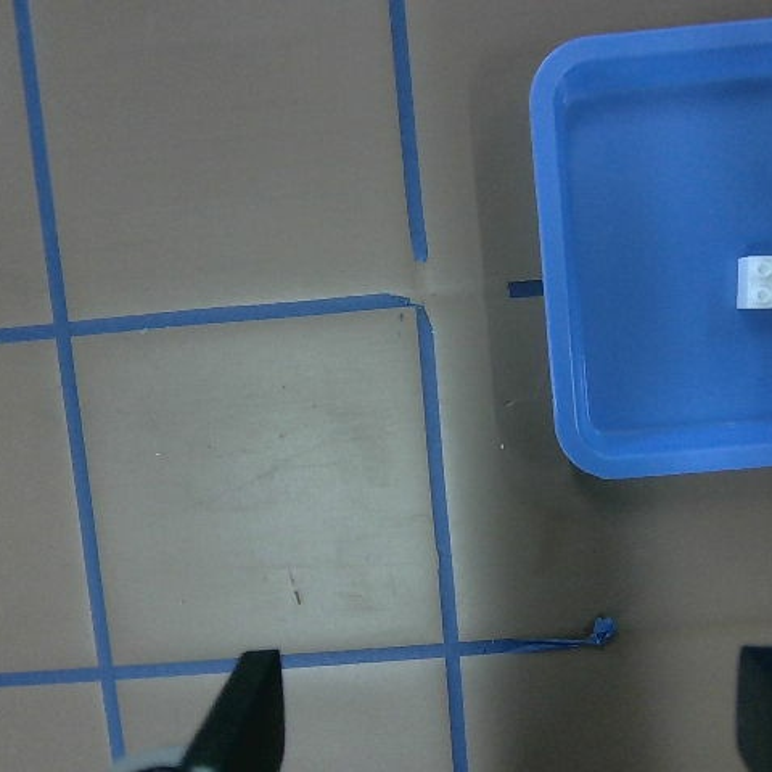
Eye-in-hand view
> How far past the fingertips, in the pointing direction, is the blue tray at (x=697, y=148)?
0.336 meters
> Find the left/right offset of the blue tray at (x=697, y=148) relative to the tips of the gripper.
0.138 meters to the right
